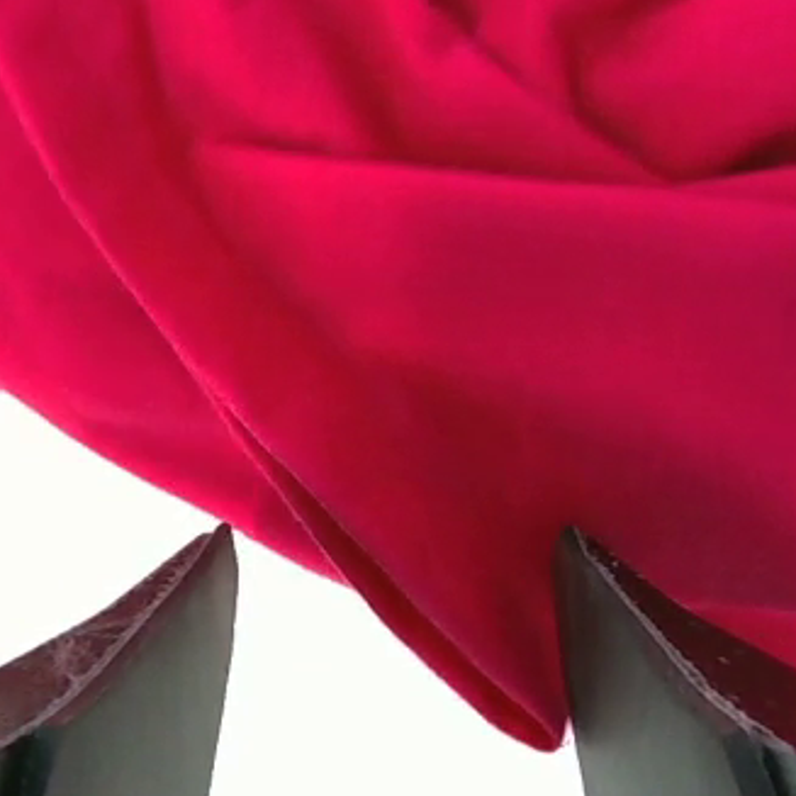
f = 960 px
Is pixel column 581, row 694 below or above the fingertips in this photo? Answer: Below.
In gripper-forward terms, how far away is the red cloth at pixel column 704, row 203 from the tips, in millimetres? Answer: Roughly 24 mm.
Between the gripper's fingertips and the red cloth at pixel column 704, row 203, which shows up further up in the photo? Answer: The red cloth at pixel column 704, row 203.
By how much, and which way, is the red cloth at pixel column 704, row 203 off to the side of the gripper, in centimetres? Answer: 4.2 cm right.
